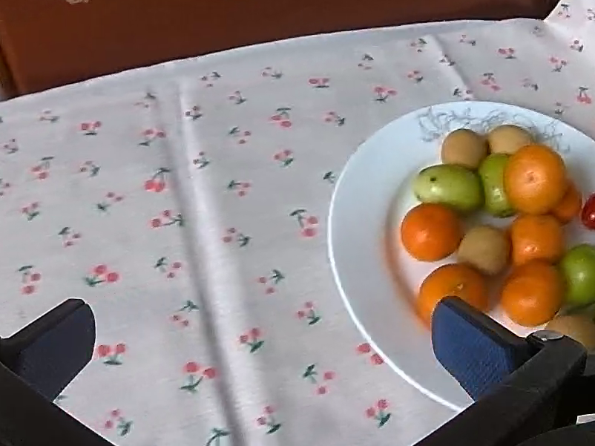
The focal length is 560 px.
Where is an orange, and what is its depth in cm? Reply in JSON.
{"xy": [431, 228], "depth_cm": 26.0}
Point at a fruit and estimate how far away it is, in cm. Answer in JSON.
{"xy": [583, 266], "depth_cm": 23.4}
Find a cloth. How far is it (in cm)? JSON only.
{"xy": [167, 195], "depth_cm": 31.1}
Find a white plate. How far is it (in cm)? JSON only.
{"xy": [377, 279], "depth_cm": 26.0}
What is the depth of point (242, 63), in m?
0.379
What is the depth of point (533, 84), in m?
0.368
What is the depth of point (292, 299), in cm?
26.7
